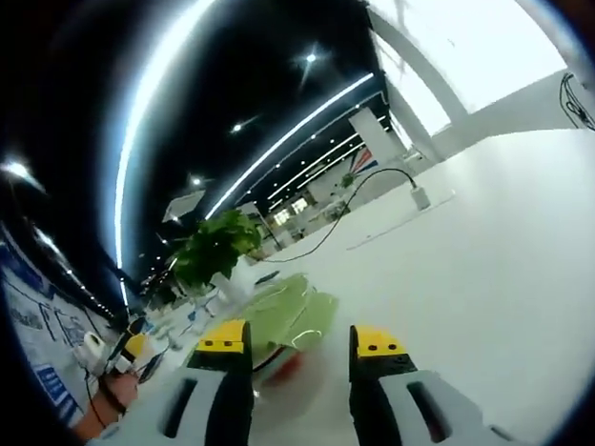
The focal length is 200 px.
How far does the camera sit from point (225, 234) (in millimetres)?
618

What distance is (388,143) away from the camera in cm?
448.3

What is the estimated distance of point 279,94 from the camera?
2.904 metres

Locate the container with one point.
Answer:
[288, 329]

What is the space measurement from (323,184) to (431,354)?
17.792 ft

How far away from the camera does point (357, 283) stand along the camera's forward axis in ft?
0.963

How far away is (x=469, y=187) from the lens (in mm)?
314

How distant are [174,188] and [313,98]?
3.233 m

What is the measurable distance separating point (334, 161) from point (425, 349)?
219.19 inches

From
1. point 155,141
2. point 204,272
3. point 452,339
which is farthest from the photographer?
point 155,141

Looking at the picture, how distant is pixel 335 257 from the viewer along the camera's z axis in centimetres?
50.2

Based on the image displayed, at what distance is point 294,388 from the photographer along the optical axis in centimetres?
14.8

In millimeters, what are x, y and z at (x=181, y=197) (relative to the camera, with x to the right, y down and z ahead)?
(-2418, -545, 3701)

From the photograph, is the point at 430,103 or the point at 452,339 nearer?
the point at 452,339

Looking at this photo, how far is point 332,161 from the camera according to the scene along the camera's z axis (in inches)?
209.77

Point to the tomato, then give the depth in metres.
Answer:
(286, 369), 0.186 metres

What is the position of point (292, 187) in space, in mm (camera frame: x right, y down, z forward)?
(-148, -994, 5567)

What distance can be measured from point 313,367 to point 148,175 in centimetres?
367.0

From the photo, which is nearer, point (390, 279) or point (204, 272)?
point (390, 279)
